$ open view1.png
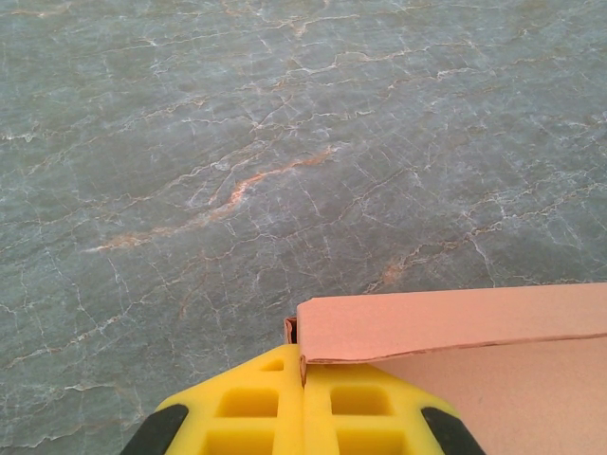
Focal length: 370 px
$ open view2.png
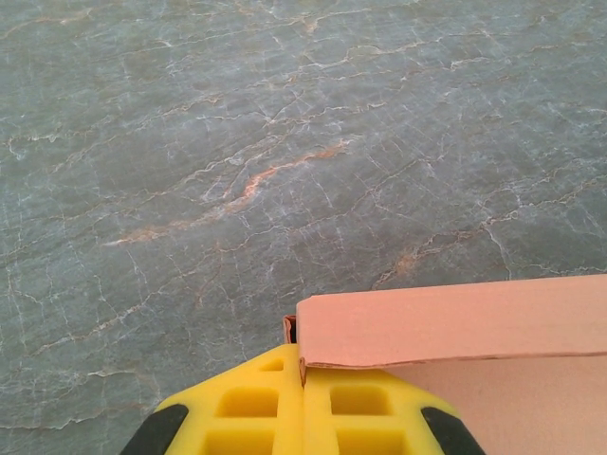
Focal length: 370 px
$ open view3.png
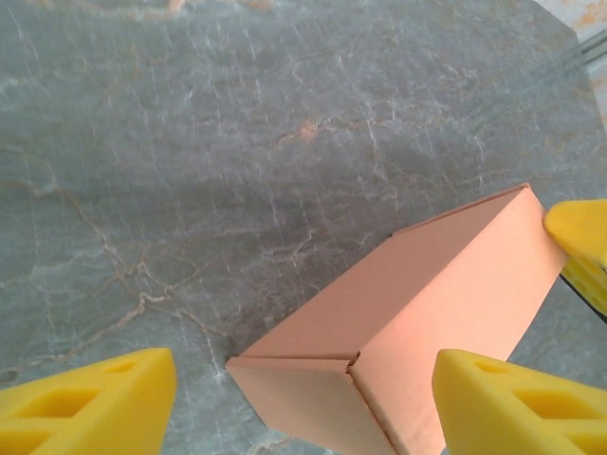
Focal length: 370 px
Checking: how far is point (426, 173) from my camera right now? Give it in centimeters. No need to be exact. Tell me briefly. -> Roughly 32 centimetres.
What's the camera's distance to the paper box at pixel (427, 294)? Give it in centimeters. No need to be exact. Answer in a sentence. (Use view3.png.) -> The paper box at pixel (427, 294) sits about 13 centimetres away.
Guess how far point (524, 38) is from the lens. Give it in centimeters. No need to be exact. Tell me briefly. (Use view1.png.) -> 37 centimetres or so.
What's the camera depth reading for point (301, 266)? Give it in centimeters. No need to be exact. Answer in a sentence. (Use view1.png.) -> It's 23 centimetres away.
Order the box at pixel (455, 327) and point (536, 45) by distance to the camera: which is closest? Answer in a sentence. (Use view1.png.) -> The box at pixel (455, 327) is closer.
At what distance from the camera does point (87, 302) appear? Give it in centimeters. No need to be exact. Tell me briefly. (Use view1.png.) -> Roughly 21 centimetres.
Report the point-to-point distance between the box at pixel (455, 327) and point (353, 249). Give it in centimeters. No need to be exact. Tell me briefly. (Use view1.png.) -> 14 centimetres or so.
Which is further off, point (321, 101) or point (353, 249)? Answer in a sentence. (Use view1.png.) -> Point (321, 101) is further away.
